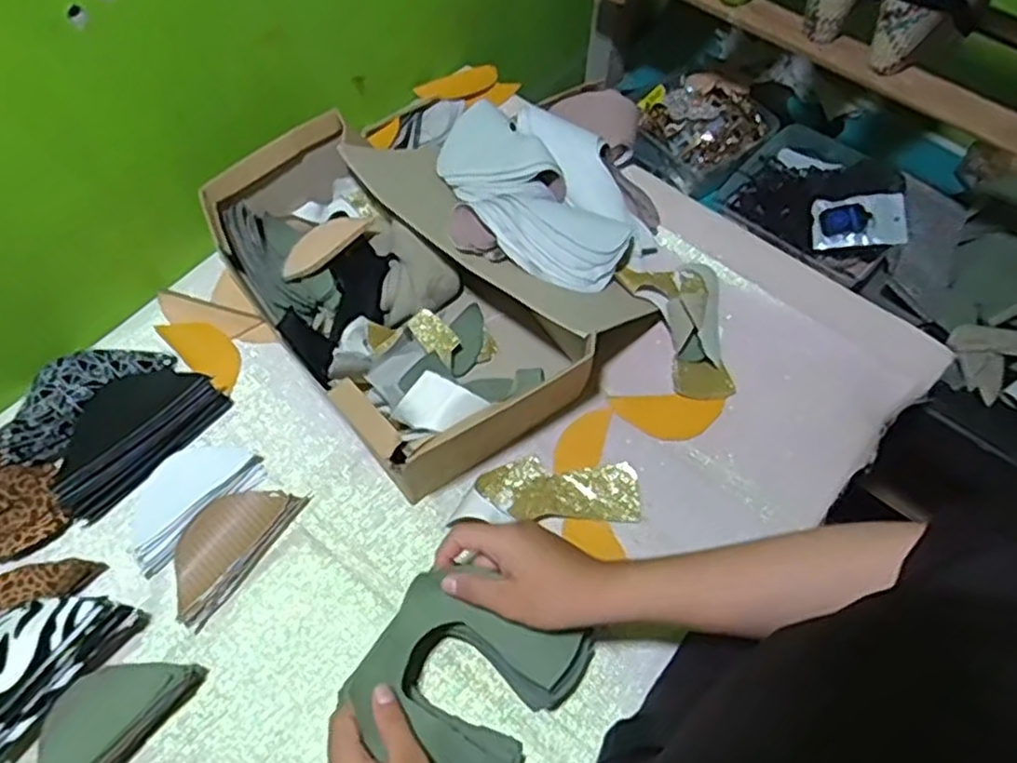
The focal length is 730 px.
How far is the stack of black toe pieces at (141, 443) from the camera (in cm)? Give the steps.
Edges: (58, 500), (208, 376)
Real size ~ 16.4 cm
Apparent size = sqrt((208 - 58)**2 + (500 - 376)**2) = 195 px
Depth = focal length * real size / apparent size = 730 * 16.4 / 195 = 61.4 cm
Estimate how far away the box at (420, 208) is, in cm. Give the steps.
Edges: (308, 119), (549, 422)
Real size ~ 34.9 cm
Apparent size = sqrt((549 - 308)**2 + (422 - 119)**2) = 387 px
Depth = focal length * real size / apparent size = 730 * 34.9 / 387 = 65.8 cm
